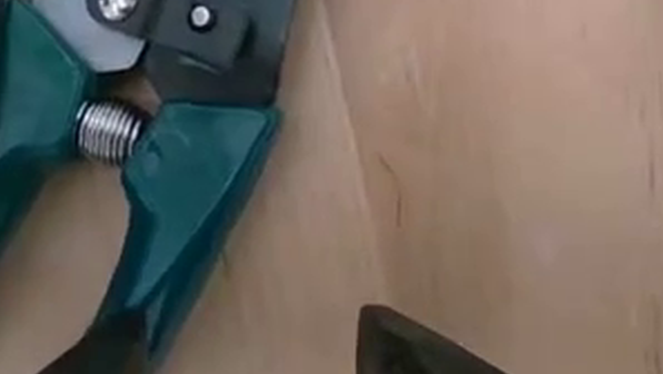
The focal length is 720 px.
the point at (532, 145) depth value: 111 millimeters
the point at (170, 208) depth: 108 millimeters
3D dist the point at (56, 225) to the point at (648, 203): 92 millimeters
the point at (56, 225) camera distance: 120 millimeters
